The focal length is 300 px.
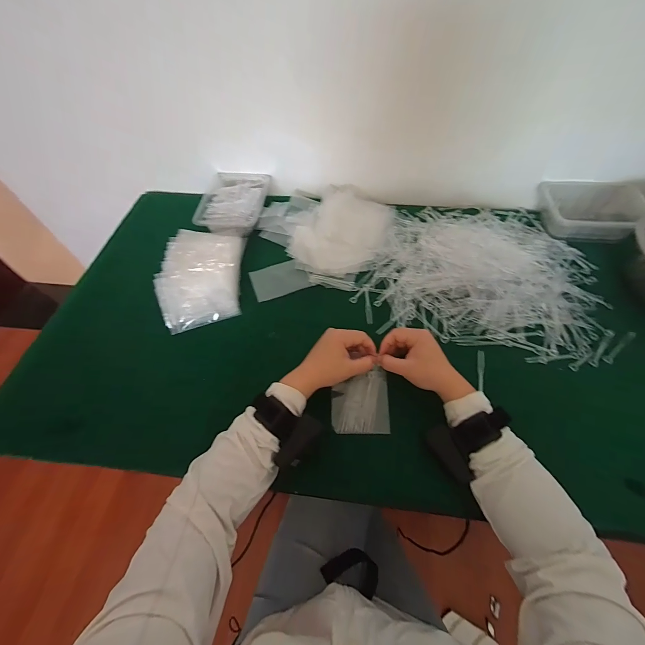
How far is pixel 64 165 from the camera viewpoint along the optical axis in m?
0.783

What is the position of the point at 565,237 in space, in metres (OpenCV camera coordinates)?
(0.488, -0.170, 0.605)

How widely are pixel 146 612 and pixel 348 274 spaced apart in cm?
50.9

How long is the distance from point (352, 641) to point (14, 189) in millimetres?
1148

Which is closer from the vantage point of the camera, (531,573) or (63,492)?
(531,573)

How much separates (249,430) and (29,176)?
894mm

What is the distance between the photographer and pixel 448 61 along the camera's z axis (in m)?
0.698

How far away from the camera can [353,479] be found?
0.486 m

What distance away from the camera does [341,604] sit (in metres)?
0.319

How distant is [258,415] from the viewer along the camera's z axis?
1.253 ft

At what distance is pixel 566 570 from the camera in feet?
0.887

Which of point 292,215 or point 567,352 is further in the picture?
point 292,215

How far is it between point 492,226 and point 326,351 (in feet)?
1.455

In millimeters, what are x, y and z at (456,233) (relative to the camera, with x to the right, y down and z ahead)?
(249, -164, 564)

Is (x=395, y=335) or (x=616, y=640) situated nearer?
(x=616, y=640)

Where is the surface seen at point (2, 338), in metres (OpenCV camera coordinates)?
(-1.387, 0.074, 1.343)

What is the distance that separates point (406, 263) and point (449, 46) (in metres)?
0.512

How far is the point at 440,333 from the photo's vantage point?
50.4 cm

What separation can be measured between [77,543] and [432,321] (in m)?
1.337

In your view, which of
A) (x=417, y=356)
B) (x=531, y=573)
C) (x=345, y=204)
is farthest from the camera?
(x=345, y=204)

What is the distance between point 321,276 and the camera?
57.6 cm

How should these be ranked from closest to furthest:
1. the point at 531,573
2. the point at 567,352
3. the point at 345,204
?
the point at 531,573 < the point at 567,352 < the point at 345,204

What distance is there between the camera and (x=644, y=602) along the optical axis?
86.6cm
